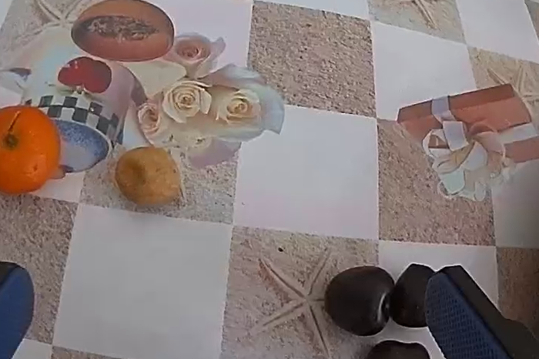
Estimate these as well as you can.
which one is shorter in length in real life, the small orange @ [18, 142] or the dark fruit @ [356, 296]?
the dark fruit
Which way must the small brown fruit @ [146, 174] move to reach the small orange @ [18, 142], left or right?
left
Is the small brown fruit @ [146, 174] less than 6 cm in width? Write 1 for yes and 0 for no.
1
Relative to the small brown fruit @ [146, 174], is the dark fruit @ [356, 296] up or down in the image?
down
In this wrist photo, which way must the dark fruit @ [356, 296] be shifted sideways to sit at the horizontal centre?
left
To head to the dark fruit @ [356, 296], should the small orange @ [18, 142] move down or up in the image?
down
